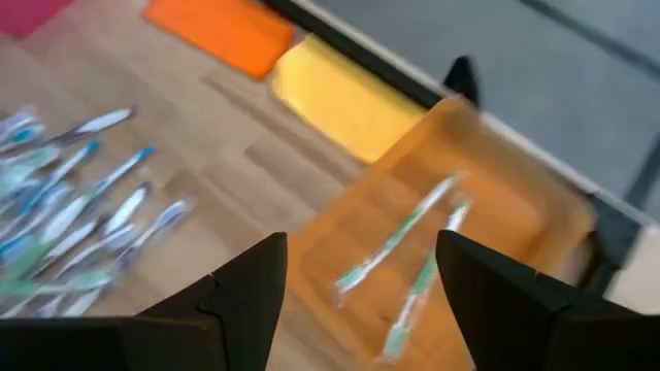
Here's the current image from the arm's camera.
left or right of the jaws: the orange tray at [530, 220]
Answer in a sentence. -> Aligning the TCP with the orange tray at [530, 220] requires a shift to the right.
What depth would a depth sensor at the camera report for the orange tray at [530, 220], in cm? Answer in a sentence. -> The orange tray at [530, 220] is at a depth of 36.3 centimeters.
